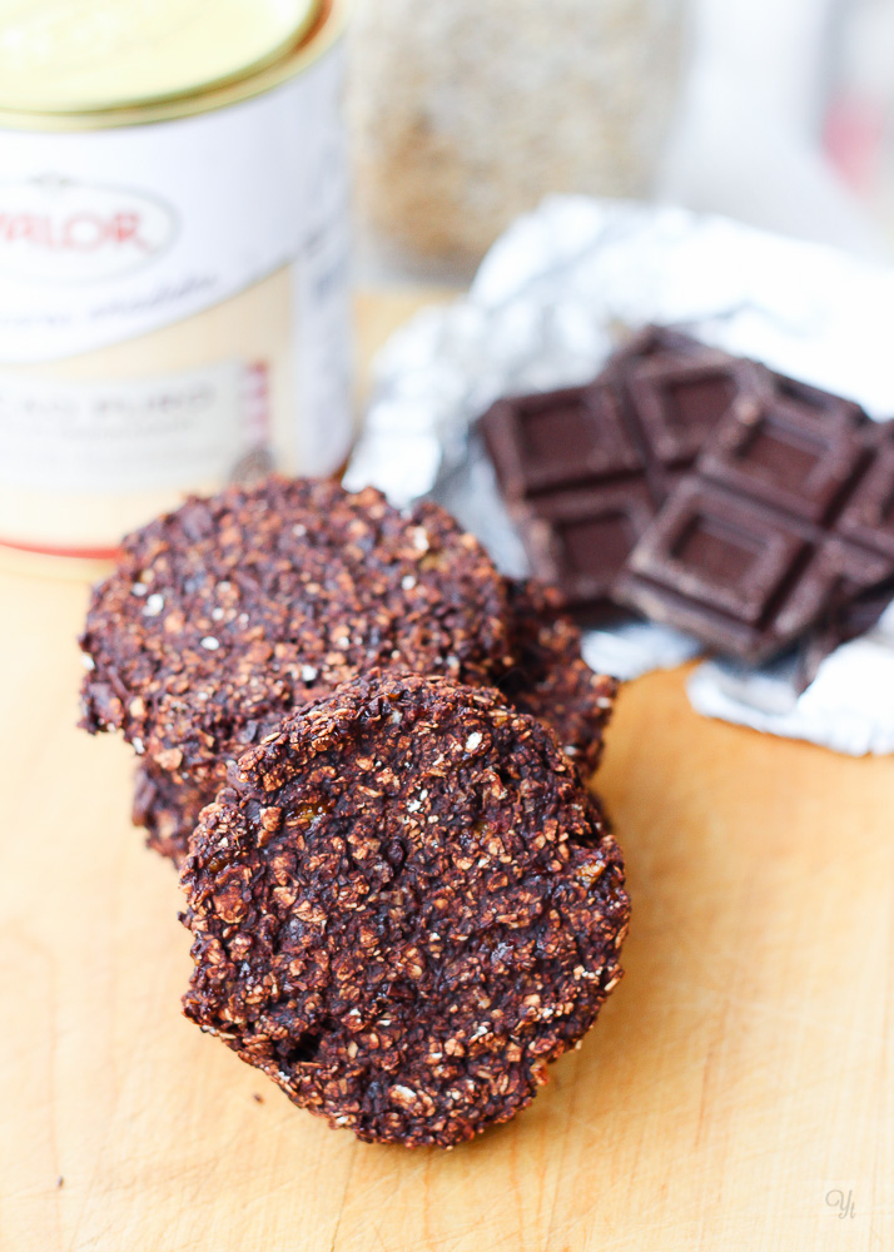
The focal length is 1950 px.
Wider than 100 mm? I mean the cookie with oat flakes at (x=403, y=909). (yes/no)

no

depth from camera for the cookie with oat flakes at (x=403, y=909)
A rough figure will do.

307 mm

